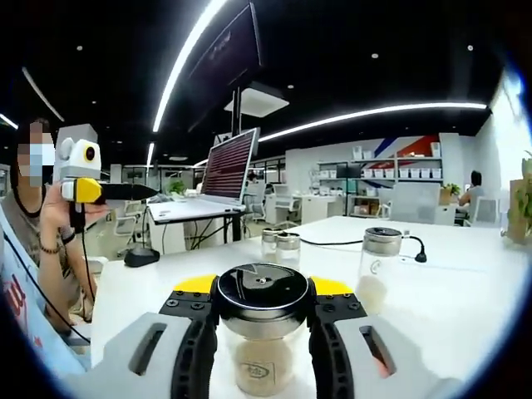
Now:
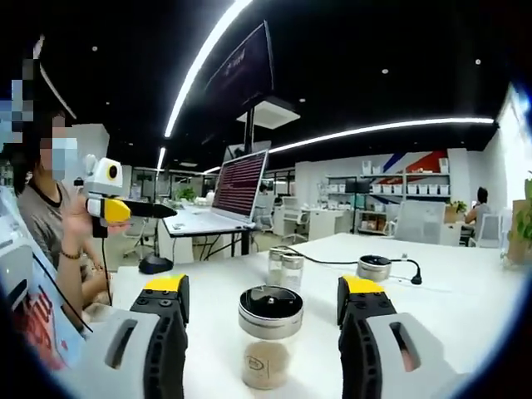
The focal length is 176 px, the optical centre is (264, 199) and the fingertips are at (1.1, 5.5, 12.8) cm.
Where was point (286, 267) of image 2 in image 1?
[281, 248]
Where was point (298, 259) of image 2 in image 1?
[293, 239]
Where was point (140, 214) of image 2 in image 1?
[119, 196]
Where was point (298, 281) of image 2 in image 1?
[296, 263]
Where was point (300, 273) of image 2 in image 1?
[297, 254]
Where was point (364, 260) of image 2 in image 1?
[371, 232]
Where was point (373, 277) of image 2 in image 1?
[383, 249]
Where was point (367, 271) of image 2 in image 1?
[376, 243]
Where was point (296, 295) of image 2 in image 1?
[297, 274]
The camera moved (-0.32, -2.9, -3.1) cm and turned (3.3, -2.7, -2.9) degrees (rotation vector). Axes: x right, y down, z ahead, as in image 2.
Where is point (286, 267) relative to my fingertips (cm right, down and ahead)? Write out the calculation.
Match in image 1: (281, 248)
Lens distortion: small
With the camera's turn undone = (281, 248) rotated by (-3.3, 2.7, 2.9) degrees = (287, 260)
Parallax in y = 260 - 267 = -7 px, too small to triangulate
Depth ≈ 33.5 cm
Right of the camera ≈ 4.5 cm
Down from the camera ≈ 13.8 cm
From the fingertips = (right, down, depth) - fingertips = (4.5, 13.8, 33.5) - (1.1, 5.5, 12.8) = (3.4, 8.3, 20.7) cm
Between the fingers? no
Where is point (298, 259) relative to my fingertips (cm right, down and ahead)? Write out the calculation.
Match in image 1: (293, 239)
Lens distortion: small
With the camera's turn undone = (293, 239) rotated by (-3.3, 2.7, 2.9) degrees = (300, 252)
Parallax in y = 252 - 259 = -7 px, too small to triangulate
Depth ≈ 33.6 cm
Right of the camera ≈ 6.8 cm
Down from the camera ≈ 12.3 cm
From the fingertips = (right, down, depth) - fingertips = (6.8, 12.3, 33.6) - (1.1, 5.5, 12.8) = (5.7, 6.8, 20.8) cm
Between the fingers? no
